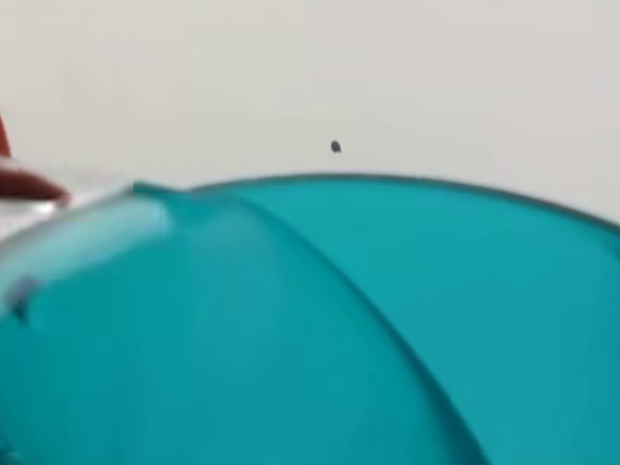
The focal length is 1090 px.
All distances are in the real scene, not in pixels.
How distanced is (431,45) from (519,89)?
0.042 metres

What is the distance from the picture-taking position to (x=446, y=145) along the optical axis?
1.099 feet

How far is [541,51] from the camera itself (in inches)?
14.67

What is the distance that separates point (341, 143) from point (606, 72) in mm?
135

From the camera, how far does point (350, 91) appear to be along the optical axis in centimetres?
31.1

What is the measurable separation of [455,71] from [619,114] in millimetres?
85

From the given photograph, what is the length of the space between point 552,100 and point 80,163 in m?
0.183

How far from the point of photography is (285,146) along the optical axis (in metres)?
0.292

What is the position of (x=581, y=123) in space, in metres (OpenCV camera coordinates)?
(0.093, -0.037, 0.381)

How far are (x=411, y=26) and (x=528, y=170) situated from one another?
0.210 ft

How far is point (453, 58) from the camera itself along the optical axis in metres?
0.342

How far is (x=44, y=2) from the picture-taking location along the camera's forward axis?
0.824ft

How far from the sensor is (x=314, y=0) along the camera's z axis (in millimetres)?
307

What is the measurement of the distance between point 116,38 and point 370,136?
3.27 inches

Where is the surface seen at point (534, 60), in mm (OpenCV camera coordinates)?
(74, -57, 369)

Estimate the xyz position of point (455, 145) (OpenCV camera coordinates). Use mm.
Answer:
(44, -27, 337)

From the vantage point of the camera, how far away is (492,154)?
13.71 inches

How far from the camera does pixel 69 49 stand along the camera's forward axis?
0.254 metres
